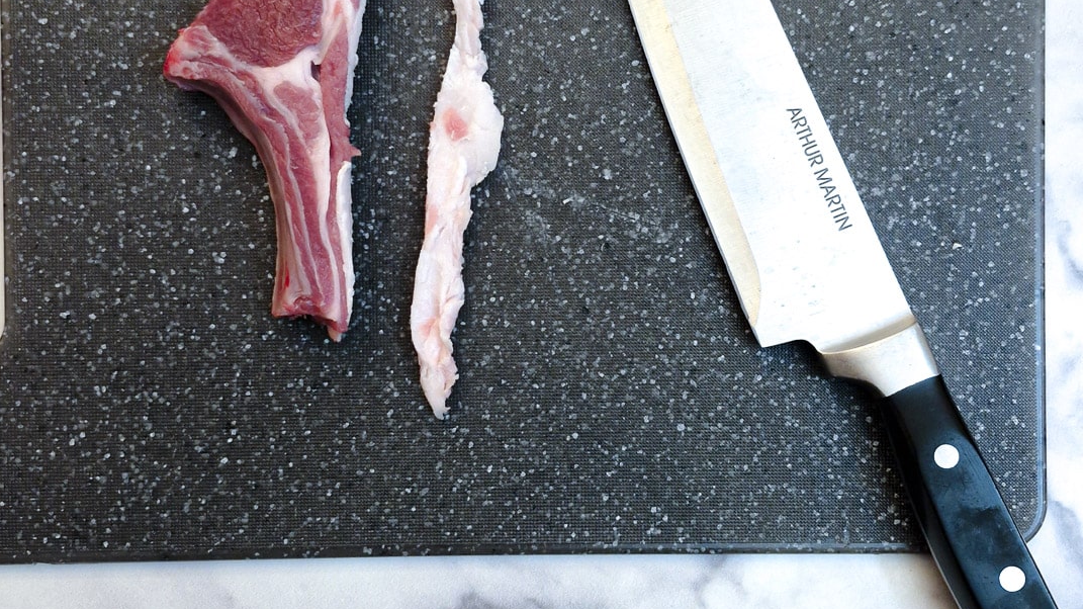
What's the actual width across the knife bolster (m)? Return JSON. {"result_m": 0.017}
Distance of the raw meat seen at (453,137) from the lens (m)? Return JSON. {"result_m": 0.437}
